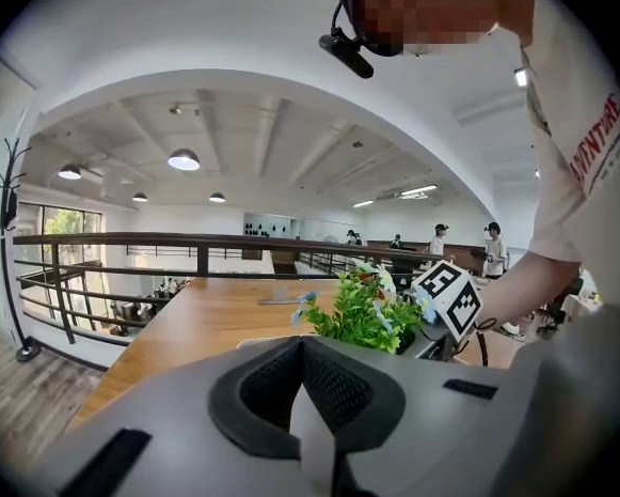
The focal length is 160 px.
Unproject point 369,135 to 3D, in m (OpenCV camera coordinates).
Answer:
(1.360, -2.566, 3.156)

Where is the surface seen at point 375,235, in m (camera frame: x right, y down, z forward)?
(2.701, -0.548, 6.460)

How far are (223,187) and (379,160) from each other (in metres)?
5.332

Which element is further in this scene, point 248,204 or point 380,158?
point 248,204

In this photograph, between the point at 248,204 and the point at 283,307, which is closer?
the point at 283,307

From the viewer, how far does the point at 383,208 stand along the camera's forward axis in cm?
618.2

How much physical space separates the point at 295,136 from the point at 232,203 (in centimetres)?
351.9

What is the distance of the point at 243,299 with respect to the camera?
1.681ft

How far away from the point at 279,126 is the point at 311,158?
1471 mm

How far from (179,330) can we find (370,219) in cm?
708.3

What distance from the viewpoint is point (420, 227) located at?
5.131m

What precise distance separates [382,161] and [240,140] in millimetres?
3904

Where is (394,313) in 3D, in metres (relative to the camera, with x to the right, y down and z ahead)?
(0.095, 0.072, 0.162)

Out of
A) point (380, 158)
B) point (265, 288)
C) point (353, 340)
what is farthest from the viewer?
point (380, 158)

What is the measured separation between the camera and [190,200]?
16.636 ft

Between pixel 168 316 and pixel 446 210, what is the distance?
6.600 metres

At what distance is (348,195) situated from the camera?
6.283 metres

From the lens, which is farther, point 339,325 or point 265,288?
point 265,288

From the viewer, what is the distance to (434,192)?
465.0 cm

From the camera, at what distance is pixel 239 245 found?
85.9cm

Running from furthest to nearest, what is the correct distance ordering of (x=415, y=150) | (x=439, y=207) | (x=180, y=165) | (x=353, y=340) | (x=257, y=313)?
(x=439, y=207) > (x=180, y=165) > (x=415, y=150) > (x=257, y=313) > (x=353, y=340)

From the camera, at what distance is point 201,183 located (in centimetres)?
508.4

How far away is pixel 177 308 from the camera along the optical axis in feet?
1.205
